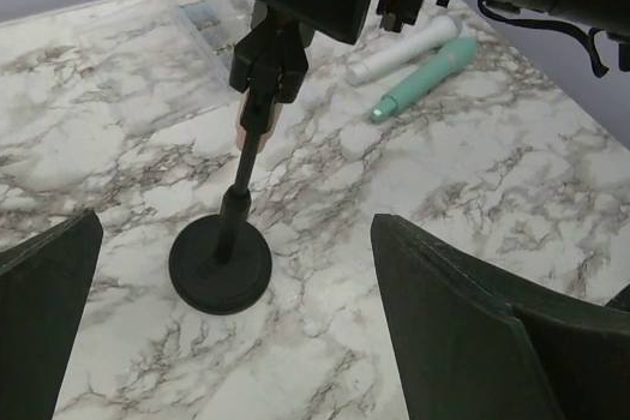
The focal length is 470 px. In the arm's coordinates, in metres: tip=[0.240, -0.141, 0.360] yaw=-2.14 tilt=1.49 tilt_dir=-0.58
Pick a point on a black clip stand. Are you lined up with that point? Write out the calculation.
Black clip stand: pixel (220, 255)
Going straight down, the gripper lands at: (192, 404)
Offset right in the image ≈ 0.016 m
Offset up in the image ≈ 0.133 m
Image right, in the arm's axes = (cos(yaw), sin(yaw)) = (cos(-2.14), sin(-2.14)) = (-0.539, -0.842)
Image up, in the arm's axes = (-sin(yaw), cos(yaw)) = (0.842, -0.539)
Move = offset right * image right + offset up * image up = 0.016 * (-0.539, -0.842) + 0.133 * (0.842, -0.539) = (0.103, -0.085) m
Target = tip + move = (0.240, -0.141) + (0.103, -0.085) = (0.343, -0.226) m
Distance to move = sqrt(0.103^2 + (-0.085)^2) = 0.134 m
Lined up (within 0.02 m)? 0.134 >= 0.02, so no
